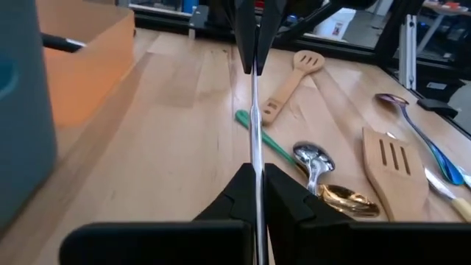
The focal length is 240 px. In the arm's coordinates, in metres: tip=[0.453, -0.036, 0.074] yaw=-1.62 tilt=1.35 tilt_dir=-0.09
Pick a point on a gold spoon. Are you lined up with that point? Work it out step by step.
Gold spoon: pixel (352, 203)
Going straight down, the gripper lands: below the image
Gap right in the image ≈ 0.100 m
Gap up in the image ≈ 0.056 m
Image right, in the arm's axes = (cos(yaw), sin(yaw)) = (cos(-1.62), sin(-1.62)) = (-0.049, -0.999)
Image up, in the arm's axes = (-sin(yaw), cos(yaw)) = (0.999, -0.049)
Move = gap right · image right + gap up · image up = 0.100 · (-0.049, -0.999) + 0.056 · (0.999, -0.049) = (0.051, -0.103) m
New position = tip + move = (0.453, -0.036) + (0.051, -0.103) = (0.504, -0.139) m
Distance to move = √(0.051² + (-0.103)²) = 0.115 m
Lined up (within 0.02 m)? 0.115 ≥ 0.02, so no
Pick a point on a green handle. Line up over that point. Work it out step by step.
Green handle: pixel (243, 118)
Going straight down, the gripper lands: below the image
Gap right in the image ≈ 0.007 m
Gap up in the image ≈ 0.174 m
Image right, in the arm's axes = (cos(yaw), sin(yaw)) = (cos(-1.62), sin(-1.62)) = (-0.049, -0.999)
Image up, in the arm's axes = (-sin(yaw), cos(yaw)) = (0.999, -0.049)
Move = gap right · image right + gap up · image up = 0.007 · (-0.049, -0.999) + 0.174 · (0.999, -0.049) = (0.173, -0.016) m
New position = tip + move = (0.453, -0.036) + (0.173, -0.016) = (0.626, -0.052) m
Distance to move = √(0.173² + (-0.016)²) = 0.174 m
Lined up before moving (within 0.02 m)? 0.174 ≥ 0.02, so no
